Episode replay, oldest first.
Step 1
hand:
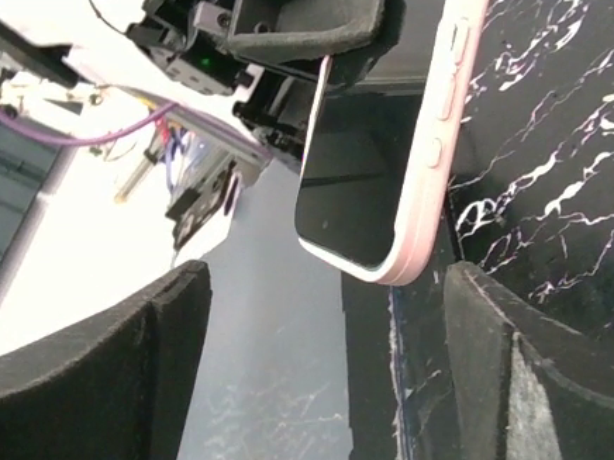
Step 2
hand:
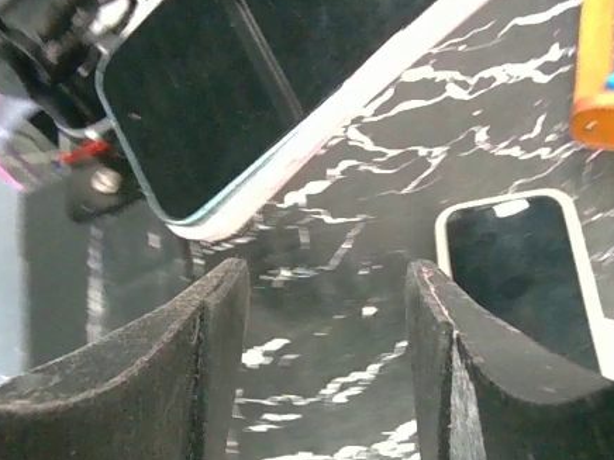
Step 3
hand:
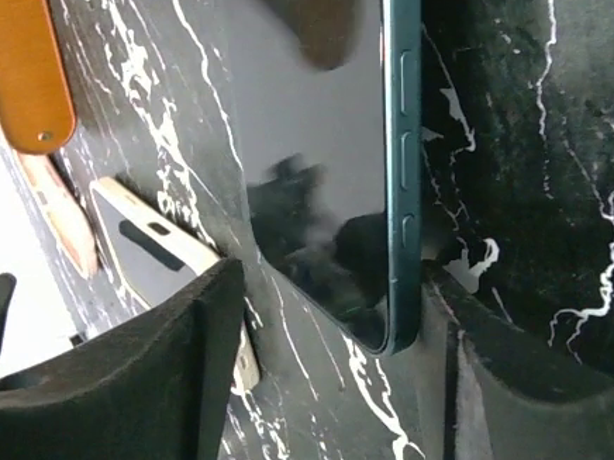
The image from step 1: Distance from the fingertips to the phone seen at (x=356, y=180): four centimetres.
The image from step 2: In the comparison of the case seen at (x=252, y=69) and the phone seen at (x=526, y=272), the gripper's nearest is the case.
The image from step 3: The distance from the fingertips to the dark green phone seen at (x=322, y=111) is four centimetres.
